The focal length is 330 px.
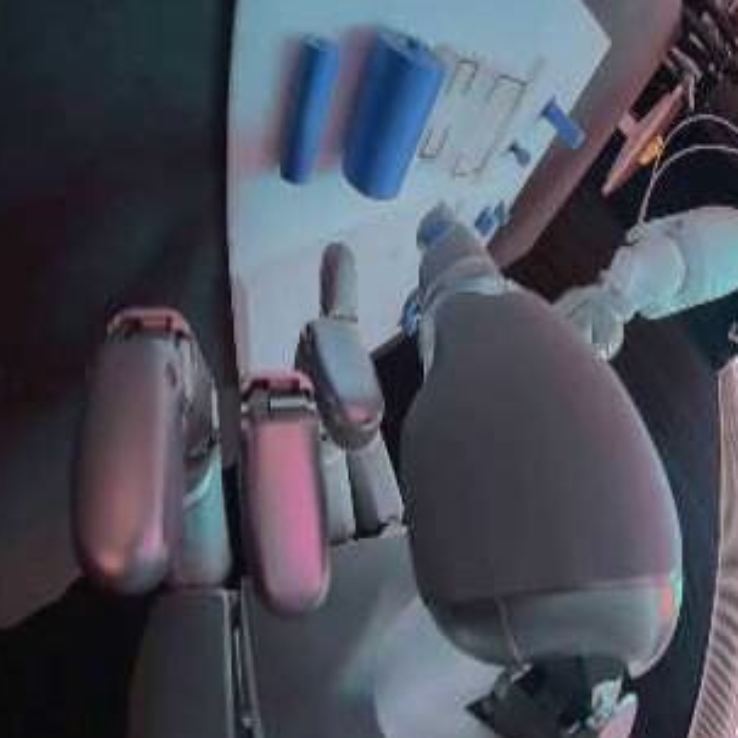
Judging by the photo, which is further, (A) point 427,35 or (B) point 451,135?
(B) point 451,135

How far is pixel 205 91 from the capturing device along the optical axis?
94 millimetres

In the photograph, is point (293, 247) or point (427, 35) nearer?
point (427, 35)

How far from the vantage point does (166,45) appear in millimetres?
73

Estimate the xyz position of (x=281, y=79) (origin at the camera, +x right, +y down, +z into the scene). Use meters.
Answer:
(-0.037, -0.090, 0.108)

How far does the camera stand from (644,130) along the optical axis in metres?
0.996

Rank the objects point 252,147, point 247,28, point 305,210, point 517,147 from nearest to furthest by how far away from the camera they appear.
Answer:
point 247,28 < point 252,147 < point 305,210 < point 517,147

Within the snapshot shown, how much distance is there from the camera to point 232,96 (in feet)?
0.330

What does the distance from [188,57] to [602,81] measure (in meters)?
0.466

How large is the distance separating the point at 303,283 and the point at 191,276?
0.243 ft

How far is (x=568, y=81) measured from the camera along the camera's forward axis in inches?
9.33

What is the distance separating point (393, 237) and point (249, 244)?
0.422ft

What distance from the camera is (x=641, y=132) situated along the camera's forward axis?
101.4 centimetres

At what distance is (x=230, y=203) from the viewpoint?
135 millimetres

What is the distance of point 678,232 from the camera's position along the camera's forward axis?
0.315 metres

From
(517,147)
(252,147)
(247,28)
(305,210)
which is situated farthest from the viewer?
(517,147)

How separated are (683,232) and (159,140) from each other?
570mm

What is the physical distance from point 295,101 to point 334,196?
71 millimetres

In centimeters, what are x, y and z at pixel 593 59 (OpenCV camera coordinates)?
(23.2, -26.5, 23.2)

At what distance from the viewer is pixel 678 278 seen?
316 millimetres

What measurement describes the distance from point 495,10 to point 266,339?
222 millimetres

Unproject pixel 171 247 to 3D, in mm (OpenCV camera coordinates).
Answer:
(-90, -42, 131)

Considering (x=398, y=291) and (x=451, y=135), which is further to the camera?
(x=398, y=291)
